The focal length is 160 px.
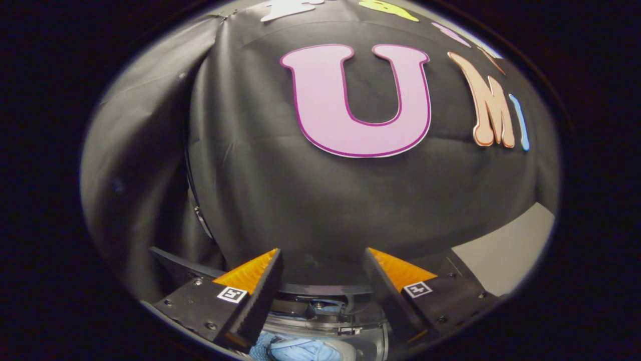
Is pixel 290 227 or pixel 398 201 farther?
pixel 290 227

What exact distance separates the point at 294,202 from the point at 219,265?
30.5 cm

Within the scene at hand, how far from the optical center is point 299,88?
0.26 meters

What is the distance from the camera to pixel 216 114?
253mm

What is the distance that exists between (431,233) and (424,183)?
0.16 meters

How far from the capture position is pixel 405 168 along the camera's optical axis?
0.959ft

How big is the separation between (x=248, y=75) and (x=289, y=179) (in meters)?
0.28

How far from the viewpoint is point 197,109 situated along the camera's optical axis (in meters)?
0.23

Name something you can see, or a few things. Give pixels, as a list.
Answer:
- clothes (300, 349)
- washing machine (325, 328)

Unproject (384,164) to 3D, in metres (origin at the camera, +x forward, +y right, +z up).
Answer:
(0.296, 0.116, 0.050)

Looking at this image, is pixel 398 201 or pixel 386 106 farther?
pixel 398 201

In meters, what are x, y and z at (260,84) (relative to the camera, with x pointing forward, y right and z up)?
(0.252, -0.129, 0.238)

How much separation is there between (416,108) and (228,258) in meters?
0.58

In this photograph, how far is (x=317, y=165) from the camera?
1.028ft

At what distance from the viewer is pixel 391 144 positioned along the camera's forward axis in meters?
0.28

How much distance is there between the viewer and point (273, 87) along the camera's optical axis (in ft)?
0.84

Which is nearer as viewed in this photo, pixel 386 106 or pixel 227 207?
pixel 386 106

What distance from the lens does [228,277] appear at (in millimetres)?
83
